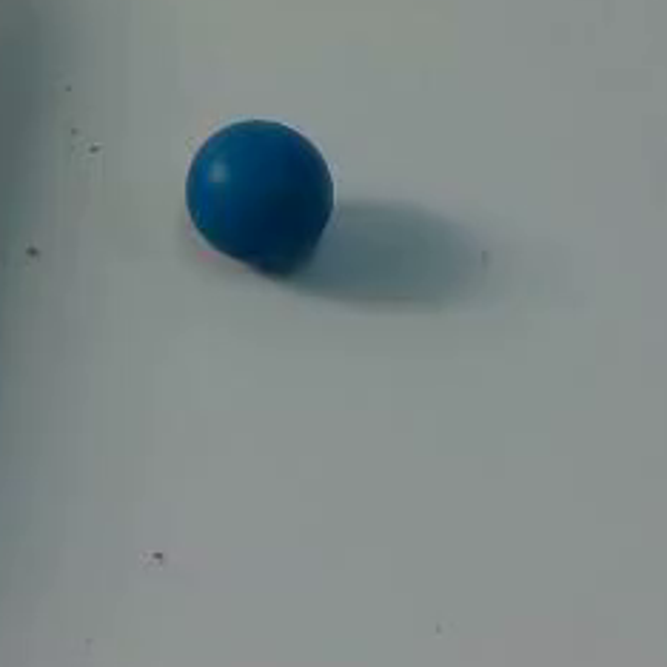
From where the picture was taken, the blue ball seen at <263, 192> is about 48 centimeters away.
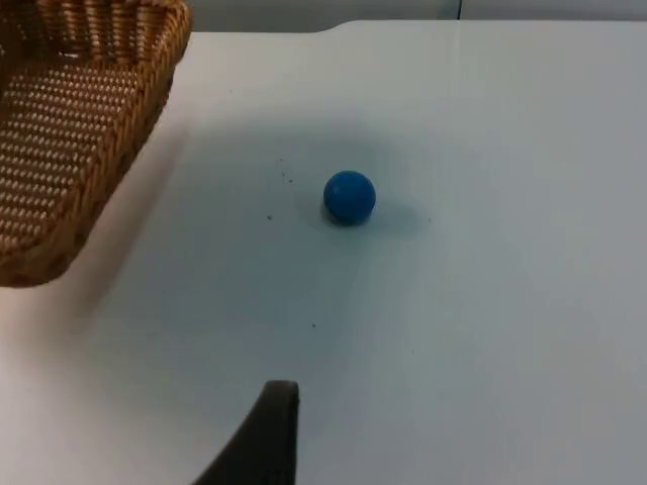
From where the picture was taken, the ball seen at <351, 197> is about 48 centimeters away.
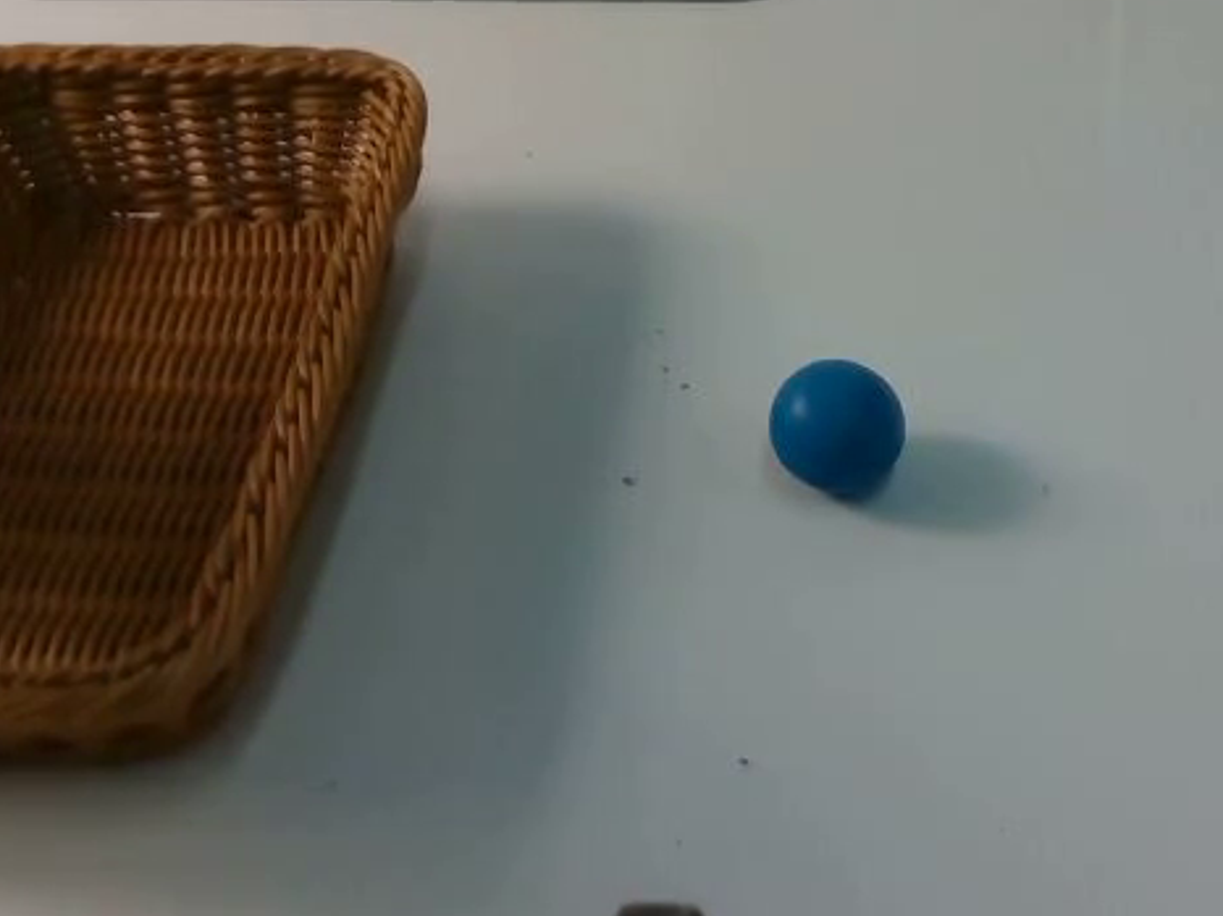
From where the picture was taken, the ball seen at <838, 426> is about 48 centimeters away.
